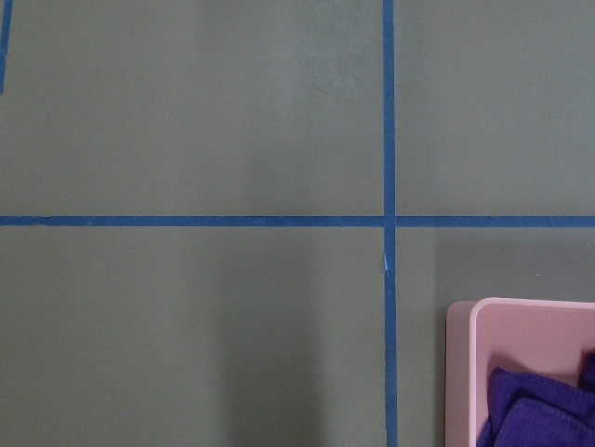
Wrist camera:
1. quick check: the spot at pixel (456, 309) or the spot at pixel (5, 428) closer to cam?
That's the spot at pixel (456, 309).
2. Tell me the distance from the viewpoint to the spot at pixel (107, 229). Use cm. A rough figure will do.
Its depth is about 42 cm.
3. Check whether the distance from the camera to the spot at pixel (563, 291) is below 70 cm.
yes
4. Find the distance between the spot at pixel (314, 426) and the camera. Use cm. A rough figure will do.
Estimated at 38 cm.
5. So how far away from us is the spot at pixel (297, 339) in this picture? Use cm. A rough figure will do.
Approximately 39 cm.
